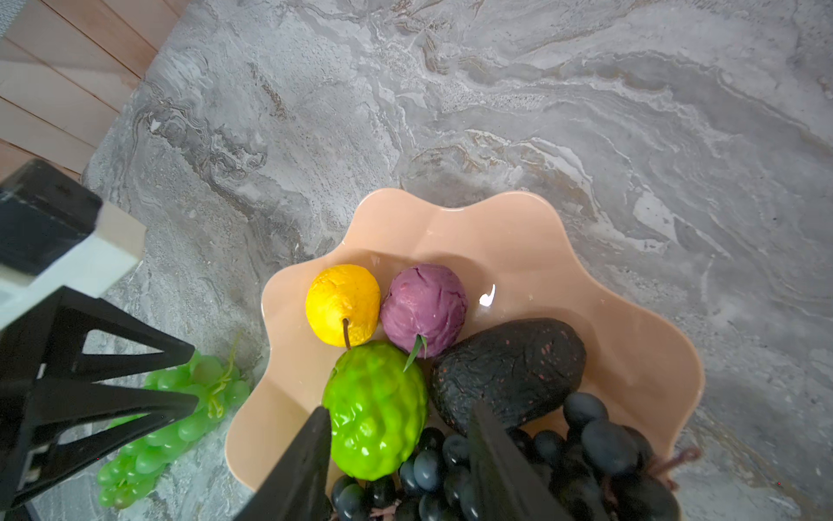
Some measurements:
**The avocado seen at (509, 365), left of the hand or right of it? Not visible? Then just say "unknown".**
right

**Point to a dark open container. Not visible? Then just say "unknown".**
unknown

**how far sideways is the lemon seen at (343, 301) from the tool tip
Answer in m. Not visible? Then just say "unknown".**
left 0.03

